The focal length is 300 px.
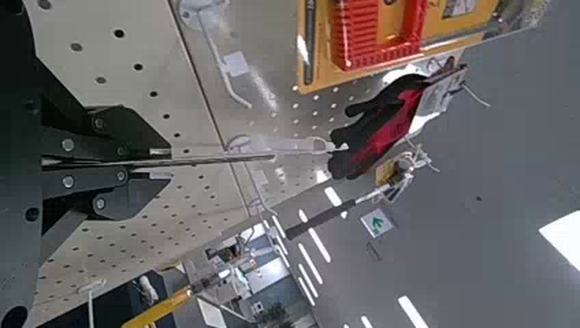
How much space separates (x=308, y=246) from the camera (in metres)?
4.932

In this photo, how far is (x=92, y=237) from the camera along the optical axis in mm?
363

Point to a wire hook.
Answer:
[281,142]

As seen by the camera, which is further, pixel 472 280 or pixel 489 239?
pixel 472 280

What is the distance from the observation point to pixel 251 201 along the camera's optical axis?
1.644 ft

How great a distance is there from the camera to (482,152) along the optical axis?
60.20 inches

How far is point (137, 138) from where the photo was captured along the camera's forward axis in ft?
0.412

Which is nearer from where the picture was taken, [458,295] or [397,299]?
[458,295]

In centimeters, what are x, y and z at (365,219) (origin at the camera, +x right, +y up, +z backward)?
(72.2, -50.8, -289.9)

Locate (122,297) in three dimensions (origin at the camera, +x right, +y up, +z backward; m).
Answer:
(-0.850, -0.653, -1.477)

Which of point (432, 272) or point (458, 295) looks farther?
point (432, 272)

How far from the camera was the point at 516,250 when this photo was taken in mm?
1579

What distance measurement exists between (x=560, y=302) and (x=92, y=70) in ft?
6.829

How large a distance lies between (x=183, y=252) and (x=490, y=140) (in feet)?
4.983

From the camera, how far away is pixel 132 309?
57.52 inches

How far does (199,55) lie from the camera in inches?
9.80

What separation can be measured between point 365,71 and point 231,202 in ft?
1.018

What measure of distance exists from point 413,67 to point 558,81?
103.7 cm
